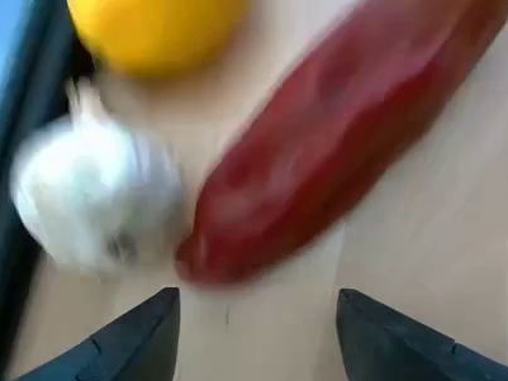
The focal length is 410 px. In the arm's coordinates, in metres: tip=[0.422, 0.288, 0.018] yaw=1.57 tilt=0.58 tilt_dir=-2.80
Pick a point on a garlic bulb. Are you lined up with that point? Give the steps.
Garlic bulb: pixel (96, 190)
Where the gripper would land: (271, 304)
Error right in the image ~ -0.040 m
Error up in the image ~ 0.029 m
Image right, in the arm's axes = (cos(yaw), sin(yaw)) = (cos(1.57), sin(1.57)) = (0.001, 1.000)
Image up, in the arm's axes = (-sin(yaw), cos(yaw)) = (-1.000, 0.001)
Move = error right * image right + error up * image up = -0.040 * (0.001, 1.000) + 0.029 * (-1.000, 0.001) = (-0.029, -0.040) m
Target = tip + move = (0.422, 0.288) + (-0.029, -0.040) = (0.393, 0.248) m
Distance to move = sqrt((-0.029)**2 + (-0.040)**2) = 0.049 m
Lined up (within 0.02 m)? 0.049 >= 0.02, so no
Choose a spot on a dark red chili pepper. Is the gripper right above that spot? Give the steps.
Dark red chili pepper: pixel (336, 133)
Where the gripper would land: (271, 304)
Error right in the image ~ 0.021 m
Error up in the image ~ 0.042 m
Image right, in the arm's axes = (cos(yaw), sin(yaw)) = (cos(1.57), sin(1.57)) = (0.001, 1.000)
Image up, in the arm's axes = (-sin(yaw), cos(yaw)) = (-1.000, 0.001)
Move = error right * image right + error up * image up = 0.021 * (0.001, 1.000) + 0.042 * (-1.000, 0.001) = (-0.042, 0.021) m
Target = tip + move = (0.422, 0.288) + (-0.042, 0.021) = (0.380, 0.309) m
Distance to move = sqrt((-0.042)**2 + 0.021**2) = 0.047 m
Lined up (within 0.02 m)? 0.047 >= 0.02, so no
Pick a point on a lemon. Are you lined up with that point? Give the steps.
Lemon: pixel (155, 29)
Where the gripper would land: (271, 304)
Error right in the image ~ -0.027 m
Error up in the image ~ 0.077 m
Image right, in the arm's axes = (cos(yaw), sin(yaw)) = (cos(1.57), sin(1.57)) = (0.001, 1.000)
Image up, in the arm's axes = (-sin(yaw), cos(yaw)) = (-1.000, 0.001)
Move = error right * image right + error up * image up = -0.027 * (0.001, 1.000) + 0.077 * (-1.000, 0.001) = (-0.077, -0.027) m
Target = tip + move = (0.422, 0.288) + (-0.077, -0.027) = (0.345, 0.261) m
Distance to move = sqrt((-0.077)**2 + (-0.027)**2) = 0.082 m
Lined up (within 0.02 m)? 0.082 >= 0.02, so no
